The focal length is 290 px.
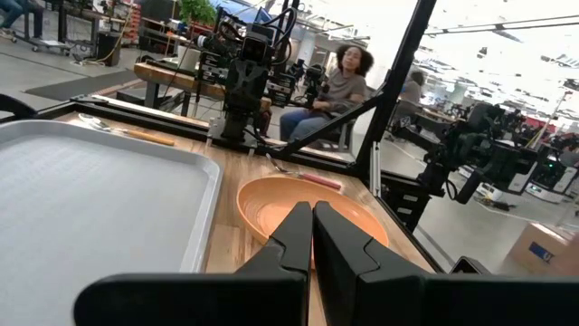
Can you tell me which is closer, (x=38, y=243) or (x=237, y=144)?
(x=38, y=243)

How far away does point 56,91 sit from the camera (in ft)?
10.96

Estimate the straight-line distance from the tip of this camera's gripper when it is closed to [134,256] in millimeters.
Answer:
301

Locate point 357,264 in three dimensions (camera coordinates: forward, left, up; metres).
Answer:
(0.063, -0.014, -0.021)

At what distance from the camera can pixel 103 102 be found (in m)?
0.74

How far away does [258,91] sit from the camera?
2.282 feet

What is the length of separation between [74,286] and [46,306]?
0.084 feet

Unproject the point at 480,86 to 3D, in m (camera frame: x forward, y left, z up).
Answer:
(4.735, -3.086, 1.287)

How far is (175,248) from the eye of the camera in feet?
1.18

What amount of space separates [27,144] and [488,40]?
5.68 metres

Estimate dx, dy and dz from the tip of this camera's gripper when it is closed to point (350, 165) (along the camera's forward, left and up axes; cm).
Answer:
(71.5, -15.5, 1.9)

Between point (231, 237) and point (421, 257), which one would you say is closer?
point (231, 237)

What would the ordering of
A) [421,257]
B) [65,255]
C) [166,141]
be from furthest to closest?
[166,141]
[421,257]
[65,255]

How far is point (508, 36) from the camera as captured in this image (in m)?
4.39

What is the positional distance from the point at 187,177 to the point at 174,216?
0.436 feet

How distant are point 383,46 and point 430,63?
3.229 ft

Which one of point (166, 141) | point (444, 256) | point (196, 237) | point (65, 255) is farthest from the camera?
point (444, 256)

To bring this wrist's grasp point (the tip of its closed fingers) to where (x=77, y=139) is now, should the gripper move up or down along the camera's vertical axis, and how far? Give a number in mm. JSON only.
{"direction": "up", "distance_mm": 66}

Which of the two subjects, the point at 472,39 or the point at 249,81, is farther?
the point at 472,39

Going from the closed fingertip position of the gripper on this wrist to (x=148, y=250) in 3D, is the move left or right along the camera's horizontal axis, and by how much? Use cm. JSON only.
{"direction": "left", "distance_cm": 17.9}

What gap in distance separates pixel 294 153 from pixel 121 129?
0.42m

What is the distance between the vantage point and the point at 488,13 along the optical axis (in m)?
4.41

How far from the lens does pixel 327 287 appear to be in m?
0.08

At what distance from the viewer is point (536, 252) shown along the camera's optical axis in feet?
9.23

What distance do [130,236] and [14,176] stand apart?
19.3cm

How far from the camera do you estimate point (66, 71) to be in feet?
13.47

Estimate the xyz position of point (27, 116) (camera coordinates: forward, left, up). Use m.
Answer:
(0.520, 0.474, 0.088)
